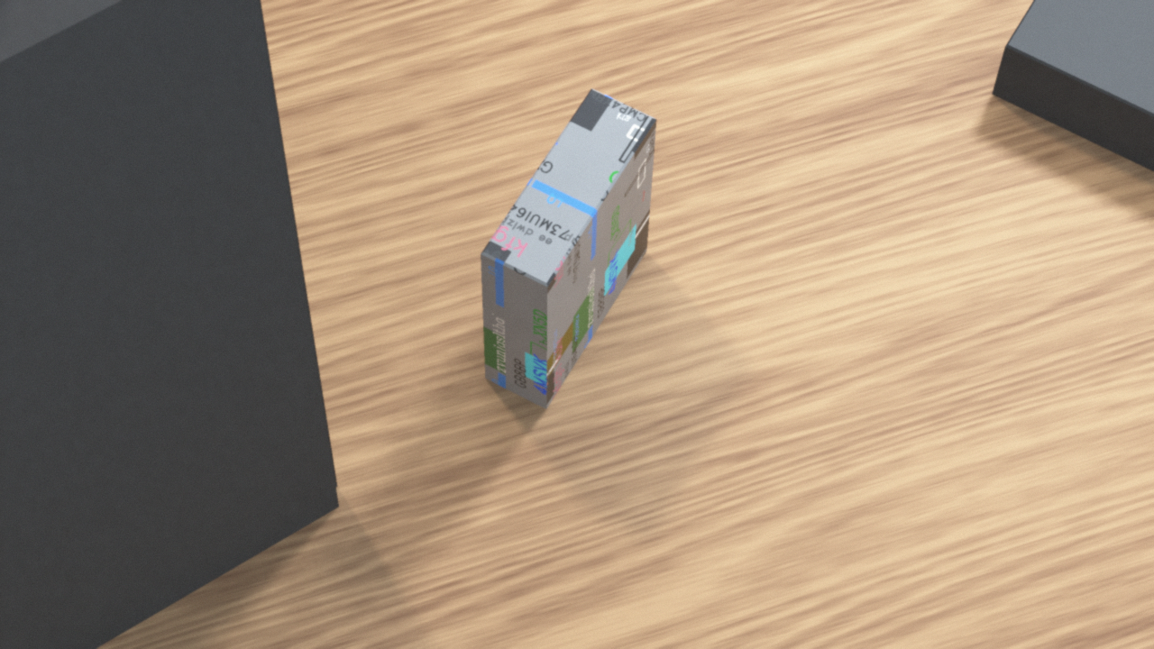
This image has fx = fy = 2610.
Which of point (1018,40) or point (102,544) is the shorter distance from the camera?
point (102,544)
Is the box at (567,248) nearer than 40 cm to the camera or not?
nope
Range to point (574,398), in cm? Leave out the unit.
91
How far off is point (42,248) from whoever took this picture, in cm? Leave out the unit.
66
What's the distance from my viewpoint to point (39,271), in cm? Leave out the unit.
66
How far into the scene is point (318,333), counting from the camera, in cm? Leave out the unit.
92
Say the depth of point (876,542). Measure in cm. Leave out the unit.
88
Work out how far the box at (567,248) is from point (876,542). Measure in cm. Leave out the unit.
15
